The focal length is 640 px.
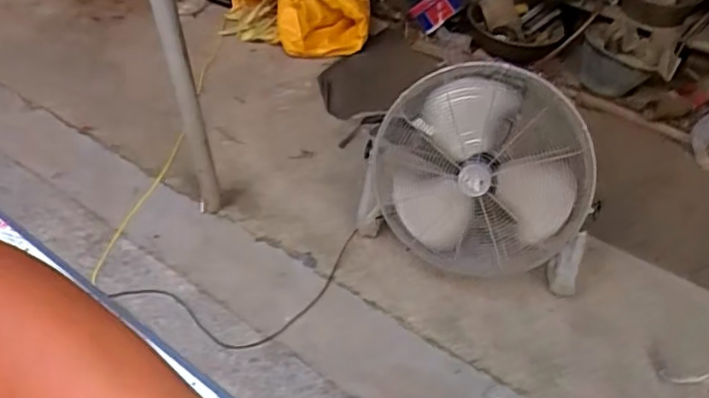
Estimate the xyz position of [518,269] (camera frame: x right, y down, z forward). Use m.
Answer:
(0.419, 0.180, 1.623)

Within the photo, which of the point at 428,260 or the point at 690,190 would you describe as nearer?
the point at 428,260

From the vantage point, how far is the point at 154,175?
6.262 ft

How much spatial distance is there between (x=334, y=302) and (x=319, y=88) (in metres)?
0.754

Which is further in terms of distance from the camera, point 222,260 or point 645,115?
point 645,115

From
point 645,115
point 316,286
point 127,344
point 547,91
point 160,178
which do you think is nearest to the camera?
point 127,344

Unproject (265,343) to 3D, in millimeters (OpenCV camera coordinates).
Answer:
(-226, 366, 1611)

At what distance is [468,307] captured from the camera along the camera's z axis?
1596 mm

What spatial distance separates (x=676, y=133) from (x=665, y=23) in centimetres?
38.2

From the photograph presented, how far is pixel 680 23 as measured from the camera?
2194mm

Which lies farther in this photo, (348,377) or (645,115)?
(645,115)

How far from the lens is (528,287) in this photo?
1638 millimetres

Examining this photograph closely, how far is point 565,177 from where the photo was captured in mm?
1492

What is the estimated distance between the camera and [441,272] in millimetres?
1633

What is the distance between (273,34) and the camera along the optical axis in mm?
2194

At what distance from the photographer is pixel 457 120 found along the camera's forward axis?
157.2 cm

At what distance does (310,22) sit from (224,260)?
89.4 cm

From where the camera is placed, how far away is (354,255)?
67.24 inches

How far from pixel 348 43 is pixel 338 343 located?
1.080 m

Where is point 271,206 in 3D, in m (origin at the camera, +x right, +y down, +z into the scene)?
(-0.236, 0.021, 1.805)

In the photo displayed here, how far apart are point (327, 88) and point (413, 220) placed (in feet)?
2.099

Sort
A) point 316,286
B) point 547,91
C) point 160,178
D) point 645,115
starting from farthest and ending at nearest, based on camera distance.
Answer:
point 645,115 → point 160,178 → point 316,286 → point 547,91

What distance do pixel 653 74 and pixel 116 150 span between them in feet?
5.839
